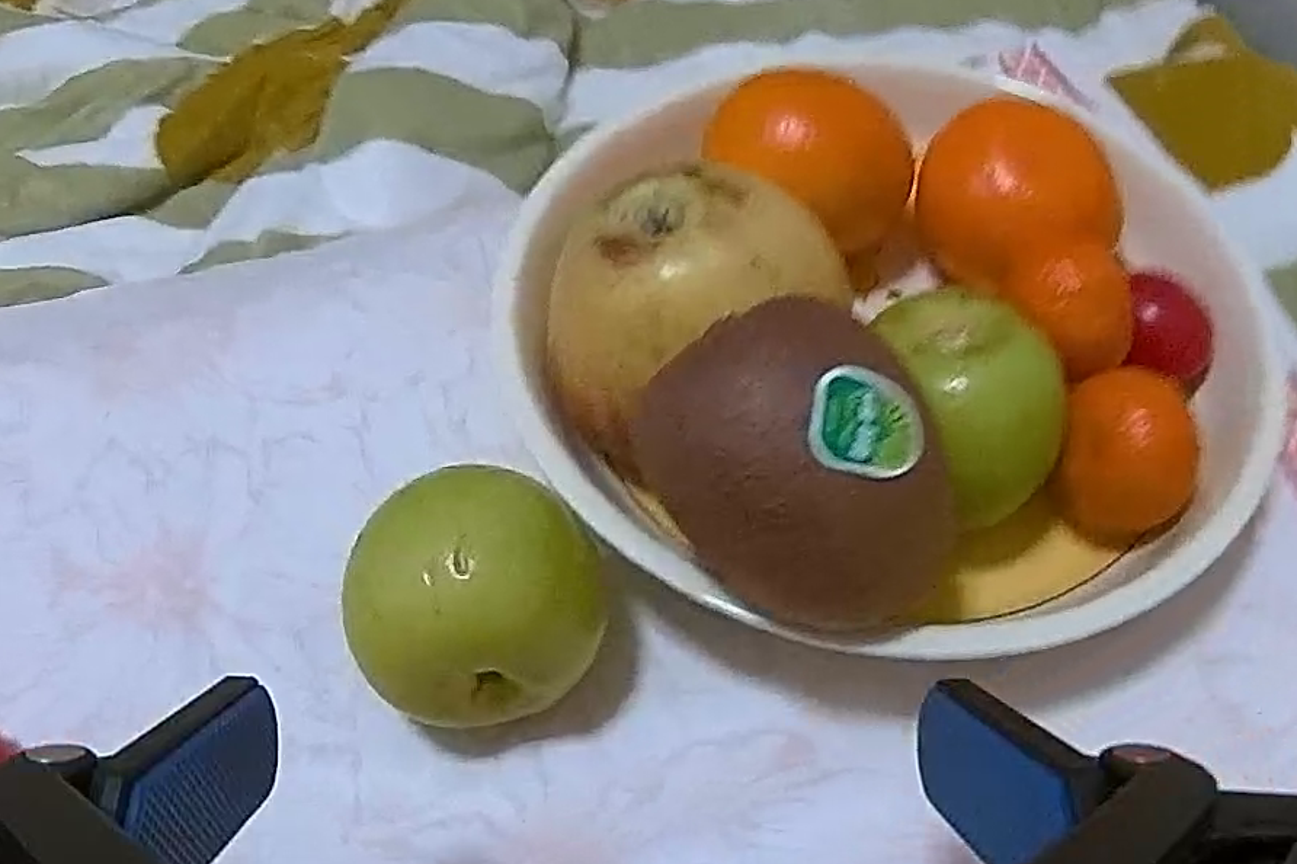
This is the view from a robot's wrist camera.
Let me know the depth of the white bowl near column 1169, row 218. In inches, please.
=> about 10.7 inches
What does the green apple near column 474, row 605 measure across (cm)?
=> about 5.3 centimetres
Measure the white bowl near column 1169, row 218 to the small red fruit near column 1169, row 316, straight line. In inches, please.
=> about 1.7 inches
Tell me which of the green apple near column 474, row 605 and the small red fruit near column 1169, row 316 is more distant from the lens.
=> the small red fruit
